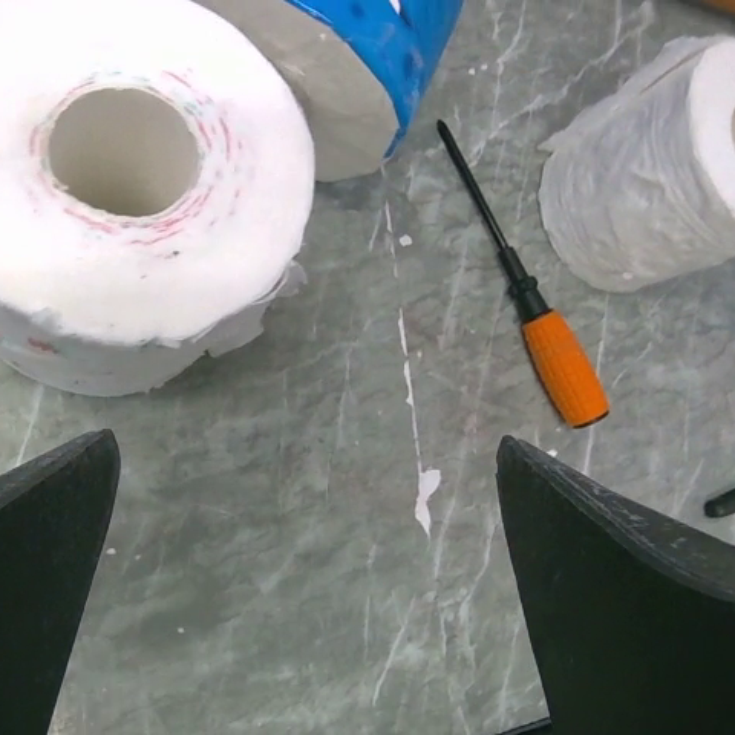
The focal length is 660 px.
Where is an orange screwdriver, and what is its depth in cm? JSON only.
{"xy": [570, 382], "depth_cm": 35.3}
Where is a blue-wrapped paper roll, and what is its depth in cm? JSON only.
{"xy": [354, 49], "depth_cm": 23.3}
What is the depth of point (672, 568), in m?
0.077
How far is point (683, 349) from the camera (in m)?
0.422
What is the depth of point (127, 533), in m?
0.275
